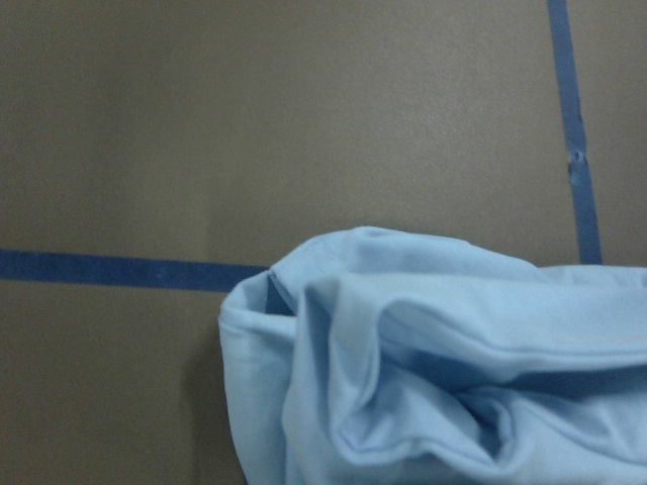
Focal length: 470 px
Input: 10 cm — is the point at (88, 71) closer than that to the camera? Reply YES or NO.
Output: NO.
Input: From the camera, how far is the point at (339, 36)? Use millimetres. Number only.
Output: 195
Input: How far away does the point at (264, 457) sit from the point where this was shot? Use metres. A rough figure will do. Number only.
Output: 0.15
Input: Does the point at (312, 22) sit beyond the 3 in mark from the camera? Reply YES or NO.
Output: YES.
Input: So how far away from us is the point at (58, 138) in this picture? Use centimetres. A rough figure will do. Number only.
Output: 17
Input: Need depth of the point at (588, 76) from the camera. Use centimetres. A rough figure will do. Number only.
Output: 21
